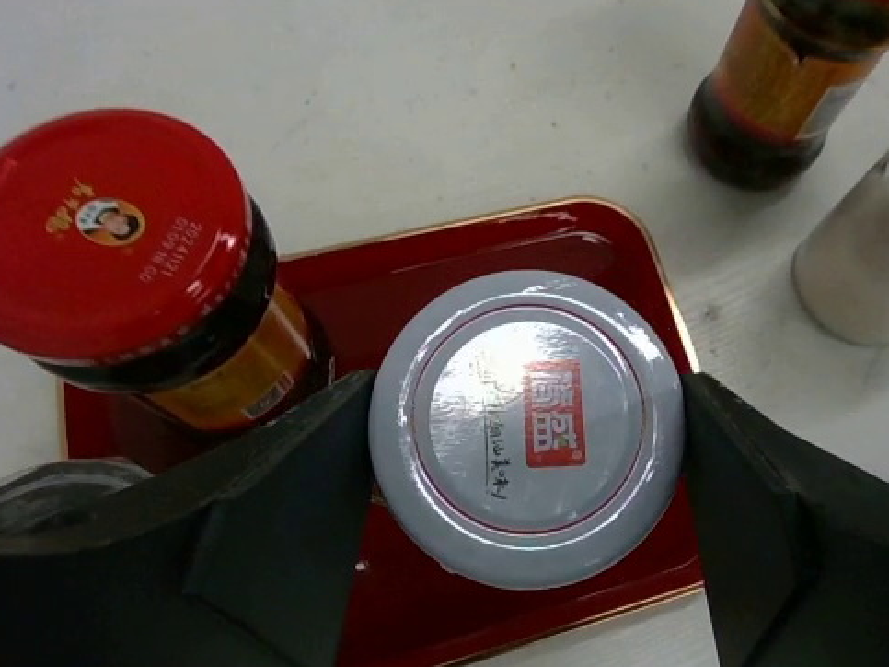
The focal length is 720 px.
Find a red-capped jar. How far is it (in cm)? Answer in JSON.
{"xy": [126, 249], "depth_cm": 16.3}
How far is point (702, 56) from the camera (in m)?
0.38
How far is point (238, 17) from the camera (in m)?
0.36
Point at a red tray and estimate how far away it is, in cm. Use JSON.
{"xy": [420, 621], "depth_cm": 26.3}
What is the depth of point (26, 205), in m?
0.16
